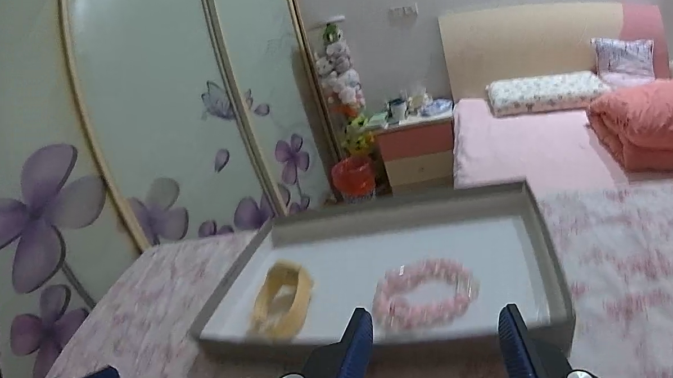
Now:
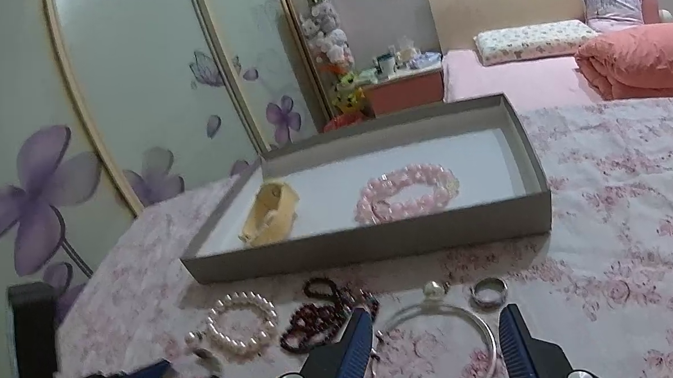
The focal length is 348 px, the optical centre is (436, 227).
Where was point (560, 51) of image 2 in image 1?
[571, 105]
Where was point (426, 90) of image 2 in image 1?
[436, 139]
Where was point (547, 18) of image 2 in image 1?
[559, 69]
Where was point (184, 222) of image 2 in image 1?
[189, 277]
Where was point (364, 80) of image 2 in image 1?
[374, 124]
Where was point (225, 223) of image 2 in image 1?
[233, 294]
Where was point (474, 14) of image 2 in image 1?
[487, 62]
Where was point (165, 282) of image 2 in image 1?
[169, 345]
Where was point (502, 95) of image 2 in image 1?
[525, 181]
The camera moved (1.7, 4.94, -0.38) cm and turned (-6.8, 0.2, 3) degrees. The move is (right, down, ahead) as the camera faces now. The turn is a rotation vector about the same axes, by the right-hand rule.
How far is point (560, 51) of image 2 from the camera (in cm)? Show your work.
Match in image 1: (571, 105)
Lens distortion: too large to triangulate
Depth ≈ 150.1 cm
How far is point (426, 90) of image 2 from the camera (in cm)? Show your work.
Match in image 1: (436, 139)
Lens distortion: too large to triangulate
Depth ≈ 184.1 cm
